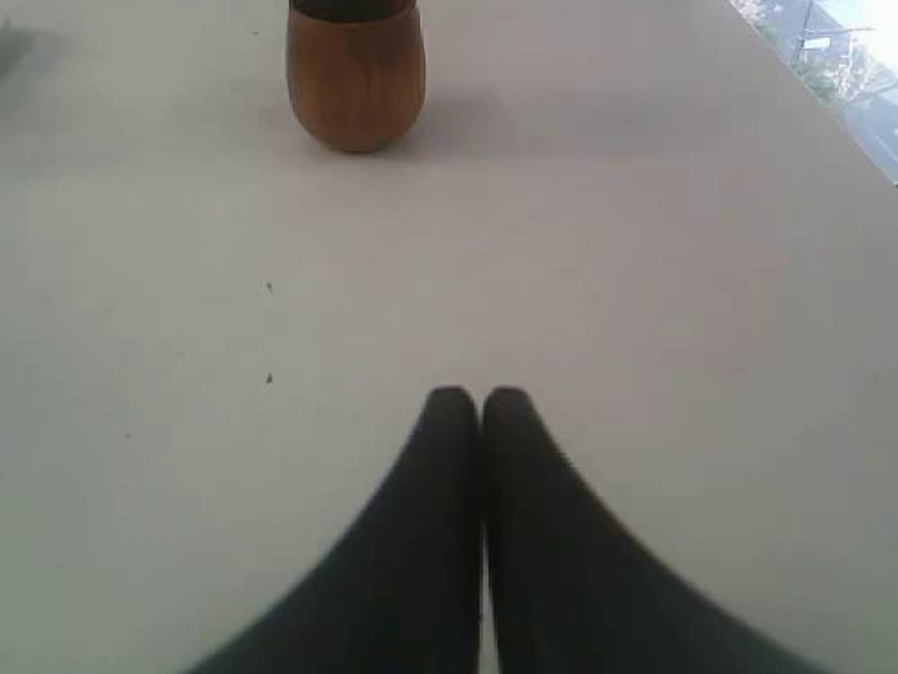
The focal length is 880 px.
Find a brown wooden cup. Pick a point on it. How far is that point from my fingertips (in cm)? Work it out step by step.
Where the fingertips would meet: at (469, 490), depth ≈ 12.0 cm
Brown wooden cup: at (354, 60), depth ≈ 44.5 cm
Ahead = object depth - fingertip depth = 44.5 - 12.0 = 32.5 cm
Right of the fingertips ≈ -5.3 cm
Down from the fingertips ≈ -12.4 cm
Straight-line distance = sqrt(ahead^2 + right^2 + down^2) = sqrt(32.5^2 + (-5.3)^2 + (-12.4)^2) = 35.2 cm
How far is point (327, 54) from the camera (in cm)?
44.4
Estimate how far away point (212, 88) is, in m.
0.55
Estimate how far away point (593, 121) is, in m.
0.53
